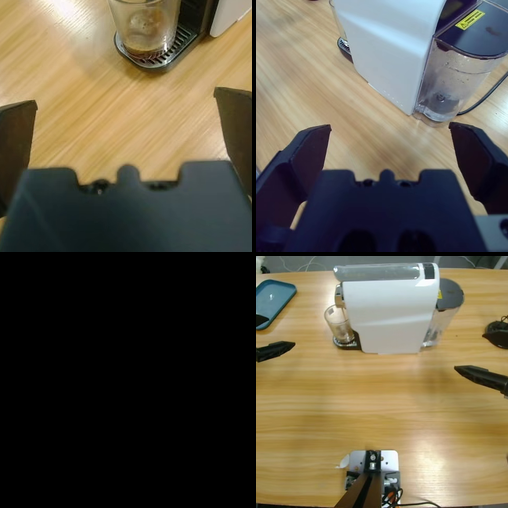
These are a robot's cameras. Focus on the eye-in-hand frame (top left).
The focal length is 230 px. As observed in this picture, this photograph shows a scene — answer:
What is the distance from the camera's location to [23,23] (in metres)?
0.33

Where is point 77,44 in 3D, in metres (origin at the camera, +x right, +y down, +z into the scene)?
(-0.065, -0.111, 0.311)

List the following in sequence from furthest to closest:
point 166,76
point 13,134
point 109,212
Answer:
point 166,76 → point 13,134 → point 109,212

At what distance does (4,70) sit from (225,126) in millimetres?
303

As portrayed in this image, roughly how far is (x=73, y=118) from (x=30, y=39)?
14.3 cm

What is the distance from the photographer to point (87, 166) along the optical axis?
0.841 feet

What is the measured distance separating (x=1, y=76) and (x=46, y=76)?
6.5 centimetres

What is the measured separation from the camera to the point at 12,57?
12.50 inches

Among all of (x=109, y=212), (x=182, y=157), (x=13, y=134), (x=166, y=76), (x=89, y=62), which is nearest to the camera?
(x=109, y=212)

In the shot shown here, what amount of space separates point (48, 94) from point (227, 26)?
0.23 m

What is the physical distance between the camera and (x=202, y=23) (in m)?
0.25

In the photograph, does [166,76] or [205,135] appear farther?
[166,76]

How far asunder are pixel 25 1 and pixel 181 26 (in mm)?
244

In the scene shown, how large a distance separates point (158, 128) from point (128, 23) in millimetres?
114

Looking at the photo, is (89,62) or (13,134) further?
(89,62)

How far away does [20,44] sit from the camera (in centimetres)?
32.3

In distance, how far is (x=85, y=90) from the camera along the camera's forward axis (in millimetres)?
287

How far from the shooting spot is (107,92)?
282mm

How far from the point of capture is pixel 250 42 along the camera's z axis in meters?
0.28

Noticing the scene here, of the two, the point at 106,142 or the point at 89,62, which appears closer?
the point at 106,142

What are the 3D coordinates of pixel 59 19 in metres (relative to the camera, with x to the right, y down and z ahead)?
(-0.096, -0.154, 0.328)

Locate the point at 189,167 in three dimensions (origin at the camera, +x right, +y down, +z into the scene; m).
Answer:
(0.016, 0.010, 0.057)

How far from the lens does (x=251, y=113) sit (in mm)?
90
